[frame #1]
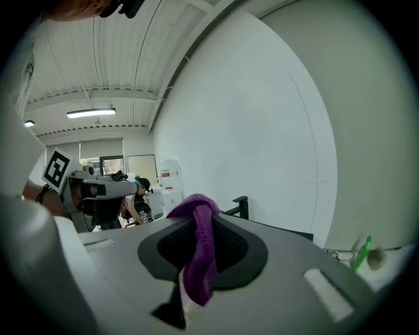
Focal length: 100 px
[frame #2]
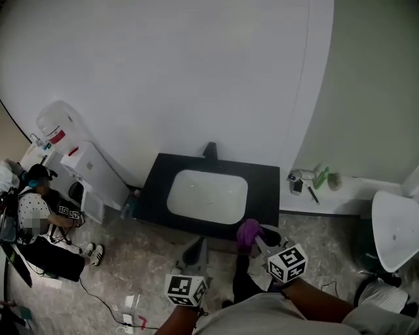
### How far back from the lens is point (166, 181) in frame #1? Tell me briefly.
Around 1.47 m.

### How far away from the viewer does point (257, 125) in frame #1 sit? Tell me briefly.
Point (257, 125) in frame #1 sits about 0.54 m away.

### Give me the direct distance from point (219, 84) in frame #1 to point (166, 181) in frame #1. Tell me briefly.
That's roughly 1.43 m.

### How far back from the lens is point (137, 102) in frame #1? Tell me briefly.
The camera is 2.01 m from point (137, 102) in frame #1.

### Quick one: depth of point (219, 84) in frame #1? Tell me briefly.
That's 0.71 m.

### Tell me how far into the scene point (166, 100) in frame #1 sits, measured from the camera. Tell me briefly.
It's roughly 1.87 m from the lens.

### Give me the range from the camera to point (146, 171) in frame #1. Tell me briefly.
Roughly 3.29 m.

